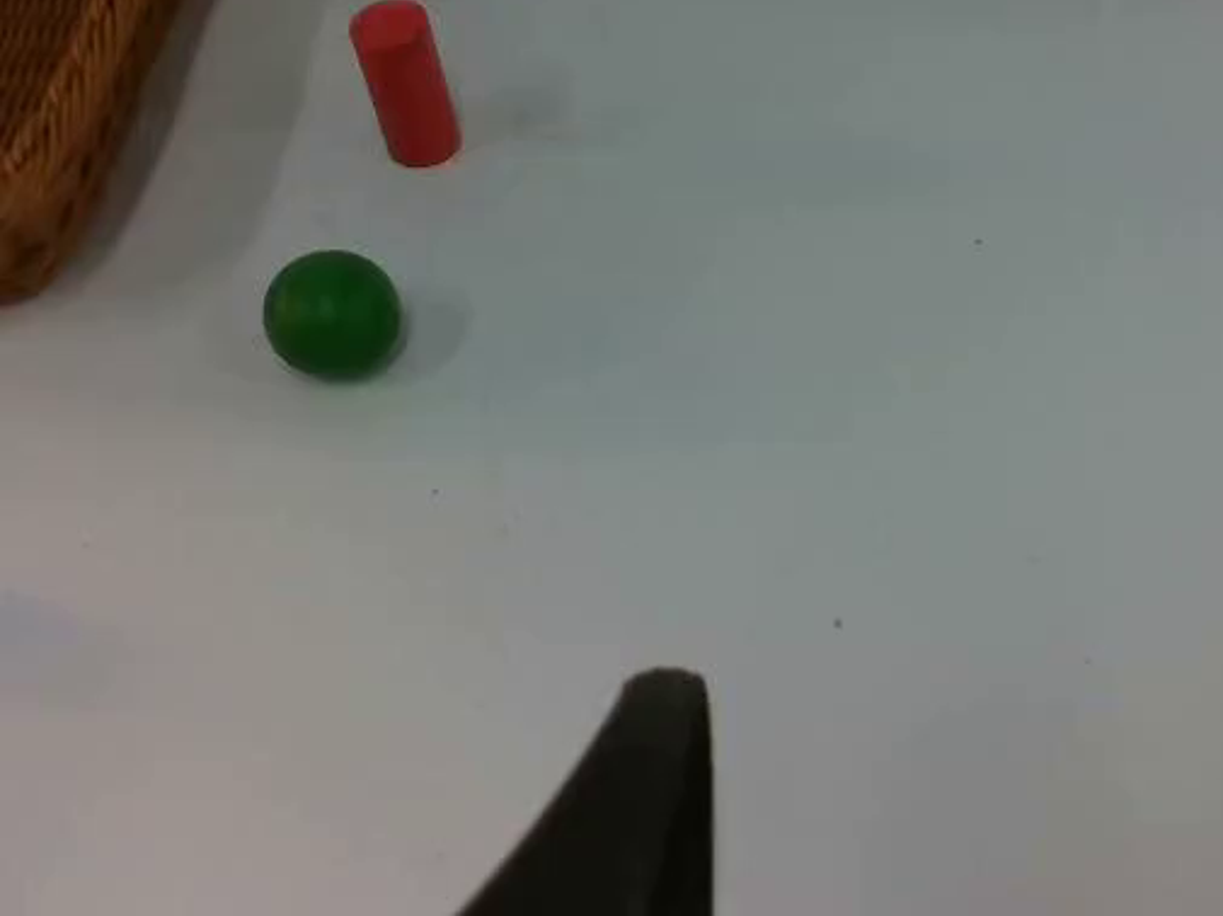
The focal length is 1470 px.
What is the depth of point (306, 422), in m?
0.505
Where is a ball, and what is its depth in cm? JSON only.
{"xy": [330, 308], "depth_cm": 49.1}
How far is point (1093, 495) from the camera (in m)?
0.472
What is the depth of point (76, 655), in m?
0.449
